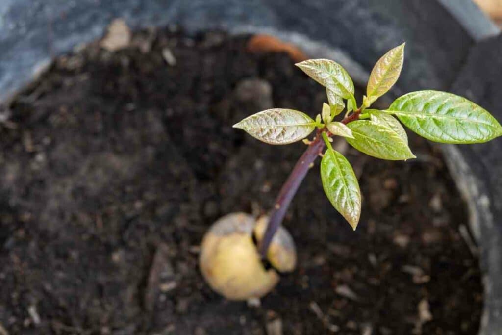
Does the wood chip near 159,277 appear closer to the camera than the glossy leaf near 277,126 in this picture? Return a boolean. False
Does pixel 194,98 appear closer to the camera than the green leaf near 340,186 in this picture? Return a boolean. False
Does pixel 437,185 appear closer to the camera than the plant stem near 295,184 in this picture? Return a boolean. False
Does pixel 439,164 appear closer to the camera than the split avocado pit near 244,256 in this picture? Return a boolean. False
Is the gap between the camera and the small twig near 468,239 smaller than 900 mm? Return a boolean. True
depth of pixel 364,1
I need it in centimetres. Approximately 42.5 cm
